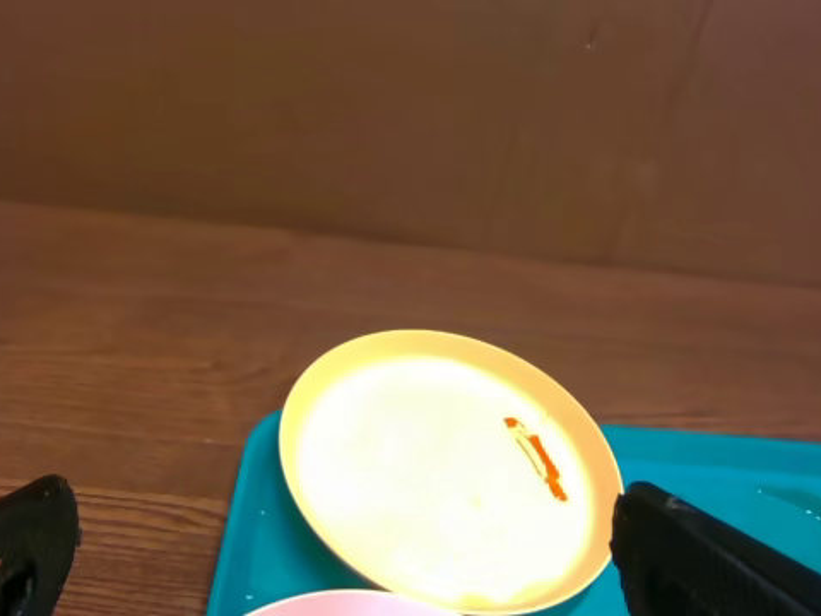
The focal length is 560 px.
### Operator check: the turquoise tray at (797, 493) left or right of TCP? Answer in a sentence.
Measured against the claw, the turquoise tray at (797, 493) lies right.

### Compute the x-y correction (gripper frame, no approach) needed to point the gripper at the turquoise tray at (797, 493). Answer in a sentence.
Move the gripper 27.9 centimetres to the right and 17.9 centimetres down.

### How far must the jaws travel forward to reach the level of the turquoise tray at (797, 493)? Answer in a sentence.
Along the gripper's pointing direction, the turquoise tray at (797, 493) lies ahead of the fingertips by 18.5 centimetres.

